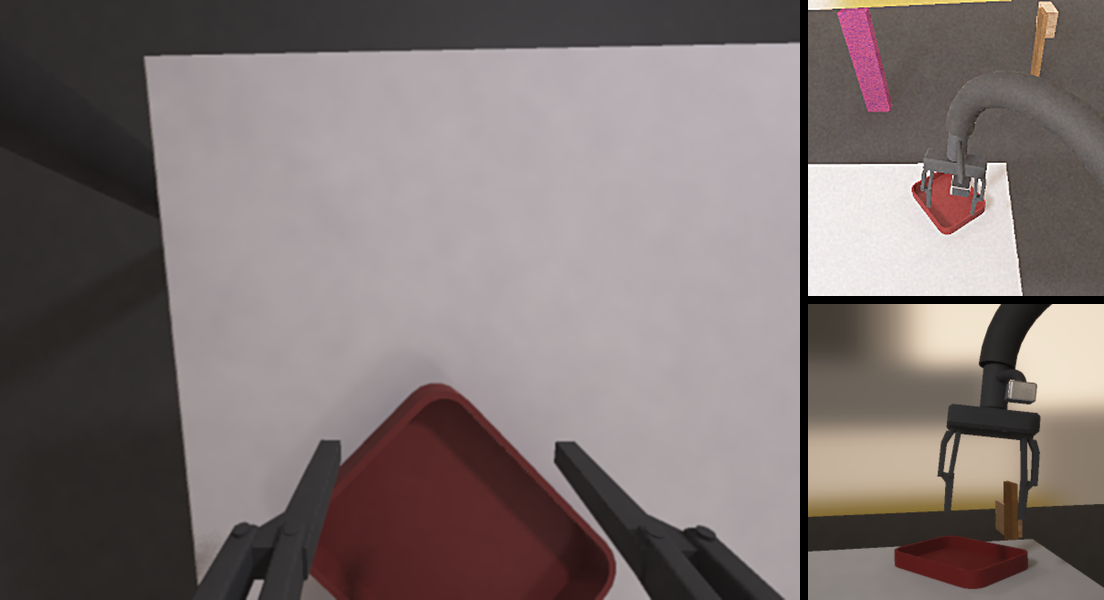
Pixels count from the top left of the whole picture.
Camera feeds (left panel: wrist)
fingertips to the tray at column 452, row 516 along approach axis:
3.3 inches.
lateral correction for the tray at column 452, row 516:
Right.
